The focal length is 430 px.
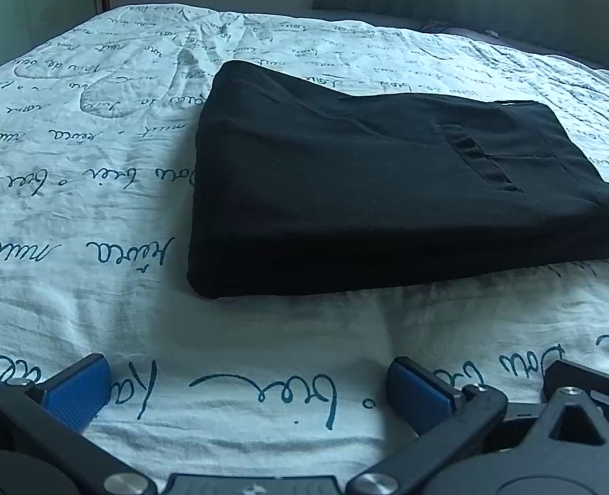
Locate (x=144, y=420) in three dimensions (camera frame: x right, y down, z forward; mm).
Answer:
(-53, 59, 129)

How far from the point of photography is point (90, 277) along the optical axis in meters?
0.175

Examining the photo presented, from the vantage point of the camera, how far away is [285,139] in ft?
0.740

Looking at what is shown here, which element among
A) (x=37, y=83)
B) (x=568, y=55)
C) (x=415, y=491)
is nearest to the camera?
(x=415, y=491)

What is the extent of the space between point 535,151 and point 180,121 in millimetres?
255

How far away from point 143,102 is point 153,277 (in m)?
0.220

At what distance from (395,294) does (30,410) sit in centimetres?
15.0

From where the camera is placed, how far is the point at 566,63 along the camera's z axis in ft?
2.291

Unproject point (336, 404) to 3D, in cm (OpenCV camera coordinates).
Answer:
(1.2, 5.5, 14.2)

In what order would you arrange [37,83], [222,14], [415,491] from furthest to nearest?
1. [222,14]
2. [37,83]
3. [415,491]

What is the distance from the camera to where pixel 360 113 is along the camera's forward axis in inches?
11.03

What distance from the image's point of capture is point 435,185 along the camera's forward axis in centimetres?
20.7

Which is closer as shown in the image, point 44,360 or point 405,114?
point 44,360

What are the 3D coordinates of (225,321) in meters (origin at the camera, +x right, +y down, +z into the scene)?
(-0.031, 0.029, 0.166)

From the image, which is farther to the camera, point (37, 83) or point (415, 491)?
point (37, 83)

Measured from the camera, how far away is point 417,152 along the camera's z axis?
239mm

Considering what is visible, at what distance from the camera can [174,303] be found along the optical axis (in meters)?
0.170

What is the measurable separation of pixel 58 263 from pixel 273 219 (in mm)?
106

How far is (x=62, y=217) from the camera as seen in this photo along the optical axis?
20.5 centimetres

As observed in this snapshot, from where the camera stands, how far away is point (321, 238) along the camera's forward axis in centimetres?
16.9

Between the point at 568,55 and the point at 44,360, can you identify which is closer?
the point at 44,360

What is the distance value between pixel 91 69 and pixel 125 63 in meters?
0.040

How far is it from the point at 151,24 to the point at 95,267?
0.517 metres
